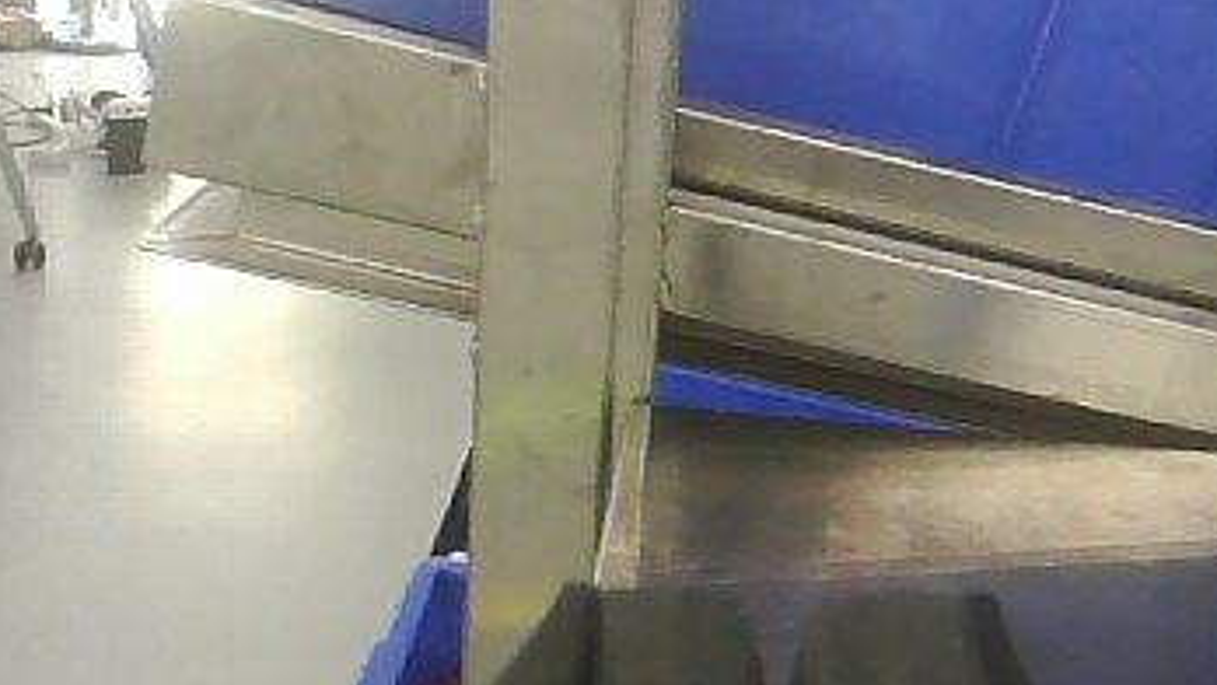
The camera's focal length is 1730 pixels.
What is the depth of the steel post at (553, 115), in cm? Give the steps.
Actual size ≈ 6.4 cm
Endpoints: (486, 112), (674, 123)
Size in the image = √((674 - 486)² + (123 - 112)²) = 188 px
Distance = focal length × actual size / size in the image = 1730 × 6.4 / 188 = 58.9 cm
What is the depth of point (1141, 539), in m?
0.55
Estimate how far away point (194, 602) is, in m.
1.88
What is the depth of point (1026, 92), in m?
0.72
